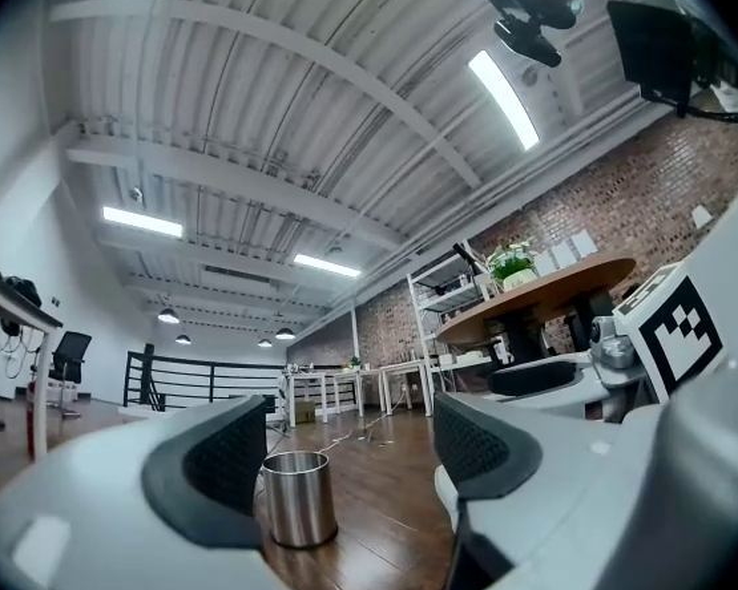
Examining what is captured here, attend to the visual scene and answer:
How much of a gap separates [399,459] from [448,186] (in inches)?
130.21

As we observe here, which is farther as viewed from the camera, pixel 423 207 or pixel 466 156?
pixel 423 207

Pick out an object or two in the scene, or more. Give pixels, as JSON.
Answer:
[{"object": "wastebasket", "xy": [299, 498]}]

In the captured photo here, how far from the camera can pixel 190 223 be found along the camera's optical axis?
2.46m

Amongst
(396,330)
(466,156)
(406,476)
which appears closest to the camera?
(406,476)

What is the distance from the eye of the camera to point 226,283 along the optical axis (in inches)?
145.59

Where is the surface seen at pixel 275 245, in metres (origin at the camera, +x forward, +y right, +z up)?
(3.420, -1.705, 0.932)

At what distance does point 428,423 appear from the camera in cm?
197.6

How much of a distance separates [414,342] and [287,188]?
309.5 cm

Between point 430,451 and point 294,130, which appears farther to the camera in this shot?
point 294,130

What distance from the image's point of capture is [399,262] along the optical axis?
3865mm

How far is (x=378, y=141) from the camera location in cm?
203.1

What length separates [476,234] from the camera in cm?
290.3

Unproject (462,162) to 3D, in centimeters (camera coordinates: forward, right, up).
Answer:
(210.0, 114.8, 161.1)

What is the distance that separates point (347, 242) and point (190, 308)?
17.377 ft

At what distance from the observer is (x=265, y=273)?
368.6 centimetres

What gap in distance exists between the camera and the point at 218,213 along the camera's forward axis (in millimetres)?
2473

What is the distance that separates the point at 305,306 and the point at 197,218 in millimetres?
4007
